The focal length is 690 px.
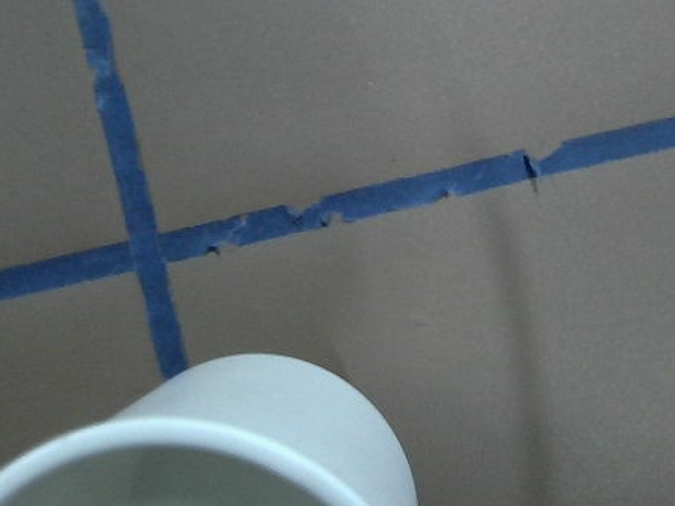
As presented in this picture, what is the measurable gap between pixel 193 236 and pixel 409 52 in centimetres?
9.0

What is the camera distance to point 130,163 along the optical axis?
0.723 ft

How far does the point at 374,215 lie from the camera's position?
21.9cm

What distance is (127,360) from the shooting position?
0.22 m

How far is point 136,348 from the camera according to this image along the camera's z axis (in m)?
0.22

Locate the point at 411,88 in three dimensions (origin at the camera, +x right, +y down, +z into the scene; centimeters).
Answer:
(2.3, -5.2, 21.6)

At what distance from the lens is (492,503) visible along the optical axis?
0.22 metres

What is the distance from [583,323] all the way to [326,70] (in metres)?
0.12

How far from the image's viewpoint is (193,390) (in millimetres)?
176

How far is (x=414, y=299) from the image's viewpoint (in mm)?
220

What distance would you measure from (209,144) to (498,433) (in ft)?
0.43

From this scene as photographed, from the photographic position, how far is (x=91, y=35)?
0.22 meters

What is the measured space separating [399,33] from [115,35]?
0.09 meters

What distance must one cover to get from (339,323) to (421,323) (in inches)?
1.03

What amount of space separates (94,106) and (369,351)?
117 millimetres

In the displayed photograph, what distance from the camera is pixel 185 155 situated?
22.0 centimetres

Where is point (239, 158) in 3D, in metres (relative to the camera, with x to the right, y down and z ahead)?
(-0.031, -0.030, 0.219)

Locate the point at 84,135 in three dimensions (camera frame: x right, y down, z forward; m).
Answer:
(-0.081, -0.038, 0.220)
